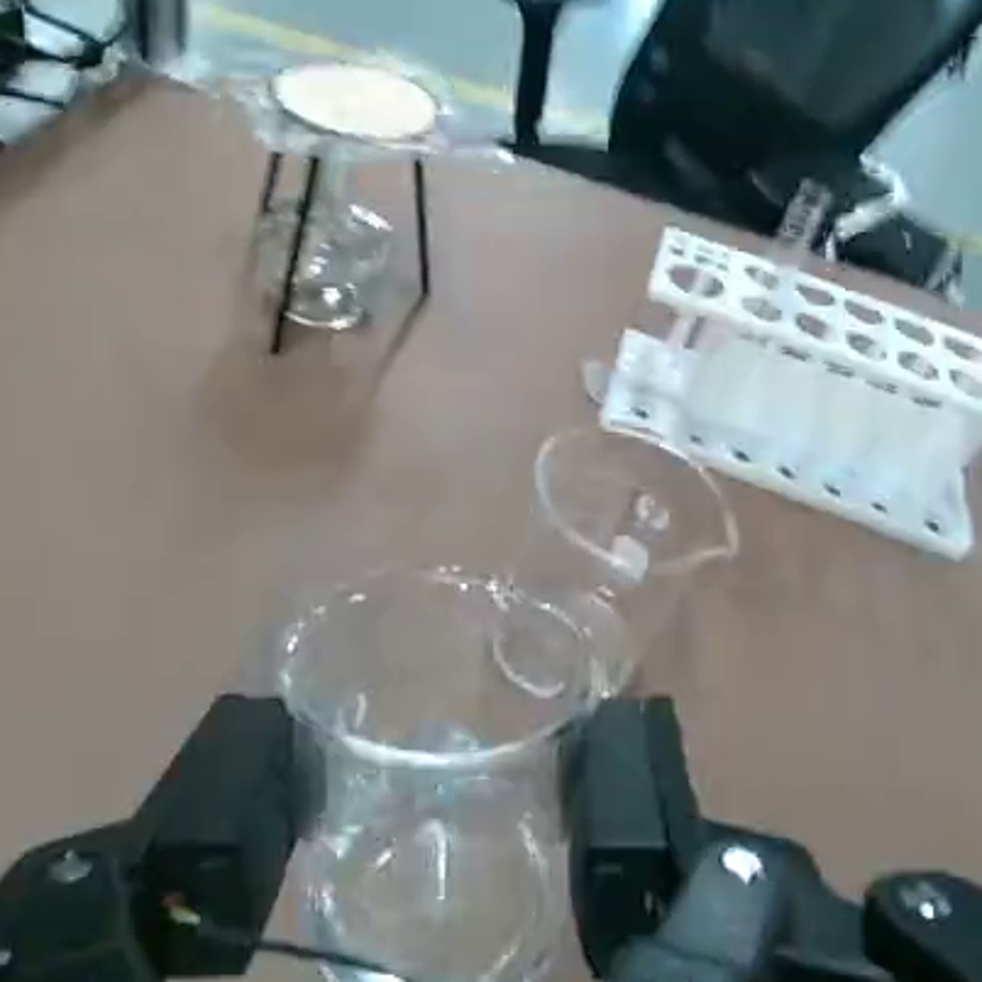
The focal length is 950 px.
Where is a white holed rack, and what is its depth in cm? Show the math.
Position in the image: (839, 401)
Opposite edges: (802, 501), (878, 302)
Span in pixels = sqrt((878 - 802)**2 + (501 - 302)**2) = 213 px
Real span ~ 11.7 cm
Distance = focal length * real span / span in pixels = 950 * 11.7 / 213 = 52.2 cm
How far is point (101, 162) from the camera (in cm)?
62.6
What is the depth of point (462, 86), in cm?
278.2
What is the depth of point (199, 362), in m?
0.51
